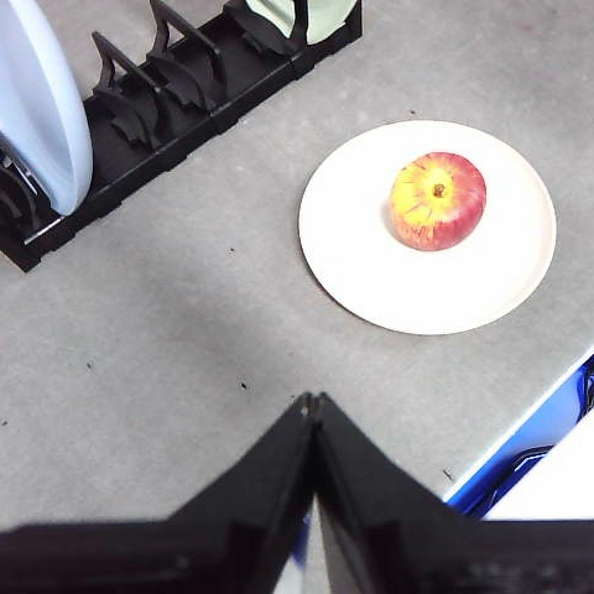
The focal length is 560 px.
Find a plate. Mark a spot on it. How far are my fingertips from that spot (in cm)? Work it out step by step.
Where the fingertips would meet: at (318, 432), depth ~ 12.3 cm
Plate: at (405, 290), depth ~ 44.5 cm
Ahead = object depth - fingertip depth = 44.5 - 12.3 = 32.2 cm
Right of the fingertips ~ 7.2 cm
Down from the fingertips ~ -3.5 cm
Distance = sqrt(ahead**2 + right**2 + down**2) = sqrt(32.2**2 + 7.2**2 + (-3.5)**2) = 33.2 cm
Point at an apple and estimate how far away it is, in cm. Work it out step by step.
Pixel: (437, 198)
Edge pixels: (437, 152), (437, 249)
Size in pixels = 249 - 152 = 97 px
Actual size ~ 7.7 cm
Depth = focal length * actual size / size in pixels = 560 * 7.7 / 97 = 44.5 cm
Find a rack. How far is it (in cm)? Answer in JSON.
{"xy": [151, 114], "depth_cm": 52.8}
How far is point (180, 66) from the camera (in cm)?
54.3
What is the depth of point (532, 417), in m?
0.406
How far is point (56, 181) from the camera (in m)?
0.486
